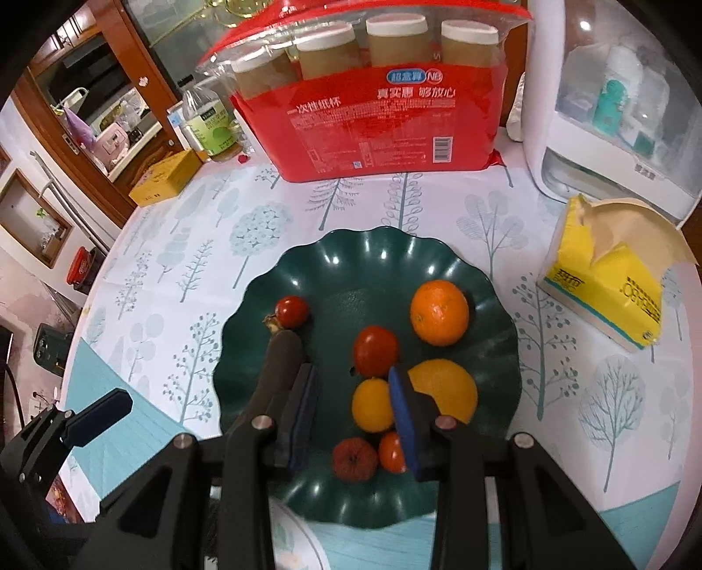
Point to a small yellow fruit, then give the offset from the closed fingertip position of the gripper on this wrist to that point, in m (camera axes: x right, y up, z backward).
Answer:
[372, 406], offset (0.012, -0.030, -0.033)

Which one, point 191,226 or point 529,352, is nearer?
point 529,352

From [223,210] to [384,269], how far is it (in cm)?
26.7

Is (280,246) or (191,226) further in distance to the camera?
(191,226)

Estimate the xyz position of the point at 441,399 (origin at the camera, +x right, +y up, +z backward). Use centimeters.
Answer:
(5.1, -5.5, -13.9)

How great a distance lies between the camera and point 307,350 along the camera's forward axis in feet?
0.717

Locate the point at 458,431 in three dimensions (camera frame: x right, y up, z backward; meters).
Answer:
(0.033, -0.041, -0.073)

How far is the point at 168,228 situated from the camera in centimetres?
37.1

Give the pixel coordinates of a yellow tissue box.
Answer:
[610, 290]

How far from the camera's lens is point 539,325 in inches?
7.43

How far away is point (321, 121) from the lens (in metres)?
0.226

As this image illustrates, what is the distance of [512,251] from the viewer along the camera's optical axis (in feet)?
0.734

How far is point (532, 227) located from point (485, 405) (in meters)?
0.193

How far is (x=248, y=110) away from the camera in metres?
0.208

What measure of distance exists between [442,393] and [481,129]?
0.864ft

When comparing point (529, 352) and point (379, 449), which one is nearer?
point (379, 449)

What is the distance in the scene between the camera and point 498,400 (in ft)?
0.510

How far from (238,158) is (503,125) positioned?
45.5cm

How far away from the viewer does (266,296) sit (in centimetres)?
23.7
